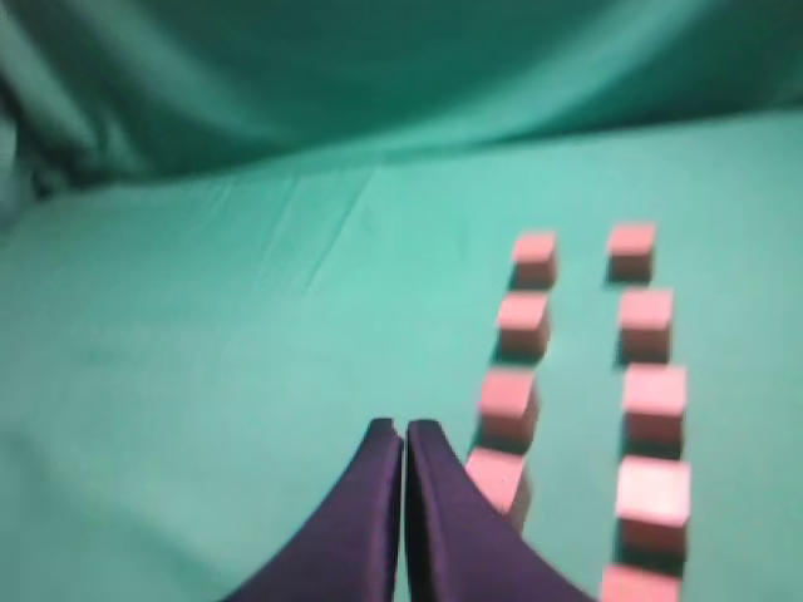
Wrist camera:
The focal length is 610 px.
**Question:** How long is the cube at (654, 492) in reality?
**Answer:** 4.4 cm.

